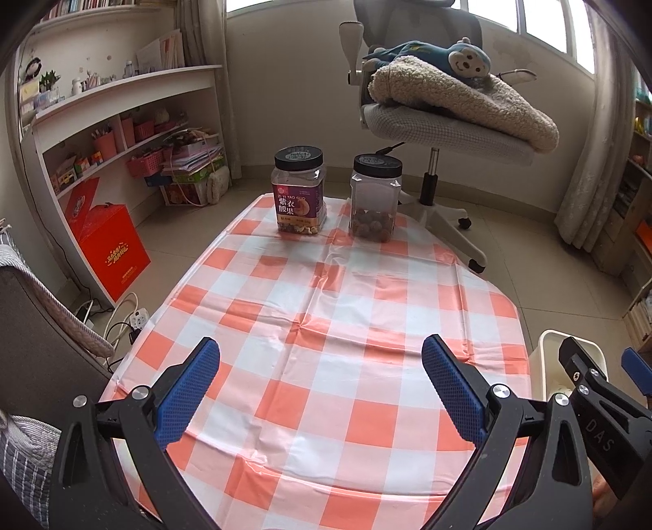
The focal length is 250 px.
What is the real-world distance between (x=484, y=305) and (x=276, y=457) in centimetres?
39.6

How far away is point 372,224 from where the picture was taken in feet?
1.59

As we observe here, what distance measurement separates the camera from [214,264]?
466 millimetres

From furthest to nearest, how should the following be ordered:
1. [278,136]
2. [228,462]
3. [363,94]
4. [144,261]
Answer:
[278,136]
[144,261]
[363,94]
[228,462]

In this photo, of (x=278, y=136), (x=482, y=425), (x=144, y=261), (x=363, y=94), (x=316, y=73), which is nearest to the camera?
(x=482, y=425)

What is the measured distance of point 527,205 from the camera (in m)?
1.08

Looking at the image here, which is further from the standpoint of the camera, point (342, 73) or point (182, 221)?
point (182, 221)

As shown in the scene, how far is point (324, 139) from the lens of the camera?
120.3 cm

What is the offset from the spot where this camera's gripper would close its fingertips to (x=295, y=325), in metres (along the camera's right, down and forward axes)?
(-0.037, 0.046, 0.230)

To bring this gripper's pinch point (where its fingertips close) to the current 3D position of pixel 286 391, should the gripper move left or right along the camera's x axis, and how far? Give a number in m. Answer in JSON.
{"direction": "left", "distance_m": 0.043}

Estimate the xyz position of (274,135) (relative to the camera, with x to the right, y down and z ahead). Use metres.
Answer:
(-0.254, -0.739, 1.221)

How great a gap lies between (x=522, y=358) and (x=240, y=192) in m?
1.43

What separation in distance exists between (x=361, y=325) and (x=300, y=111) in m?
1.18

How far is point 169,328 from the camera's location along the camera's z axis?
0.35 meters

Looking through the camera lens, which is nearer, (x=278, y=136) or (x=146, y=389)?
(x=146, y=389)

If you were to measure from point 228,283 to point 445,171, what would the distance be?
4.075 ft

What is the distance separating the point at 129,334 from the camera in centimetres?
51.9

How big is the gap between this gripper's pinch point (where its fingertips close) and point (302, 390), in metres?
0.20

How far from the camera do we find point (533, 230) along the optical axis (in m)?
1.03

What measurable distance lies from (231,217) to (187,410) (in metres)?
1.17

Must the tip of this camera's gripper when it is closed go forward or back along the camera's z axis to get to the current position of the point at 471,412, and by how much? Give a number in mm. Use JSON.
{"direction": "back", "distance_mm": 68}

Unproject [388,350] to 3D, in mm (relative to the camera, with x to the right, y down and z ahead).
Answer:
(94, 110, 326)

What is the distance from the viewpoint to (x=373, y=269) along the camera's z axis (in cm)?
44.3

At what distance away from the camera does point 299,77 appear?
38.44 inches

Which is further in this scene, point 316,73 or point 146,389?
point 316,73

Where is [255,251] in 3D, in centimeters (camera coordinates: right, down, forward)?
(-13.1, -3.7, 49.0)

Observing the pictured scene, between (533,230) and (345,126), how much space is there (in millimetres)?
1192
